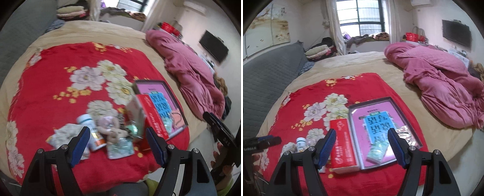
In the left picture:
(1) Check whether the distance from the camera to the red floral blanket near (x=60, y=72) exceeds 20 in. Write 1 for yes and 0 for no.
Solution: 0
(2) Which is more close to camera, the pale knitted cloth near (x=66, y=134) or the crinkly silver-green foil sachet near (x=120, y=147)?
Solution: pale knitted cloth
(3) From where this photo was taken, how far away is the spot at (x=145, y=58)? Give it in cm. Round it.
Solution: 66
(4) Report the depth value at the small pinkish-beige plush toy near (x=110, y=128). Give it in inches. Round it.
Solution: 10
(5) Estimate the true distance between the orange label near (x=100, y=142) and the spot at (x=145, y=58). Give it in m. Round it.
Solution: 0.68
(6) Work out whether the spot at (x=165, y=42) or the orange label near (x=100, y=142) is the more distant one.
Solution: spot at (x=165, y=42)
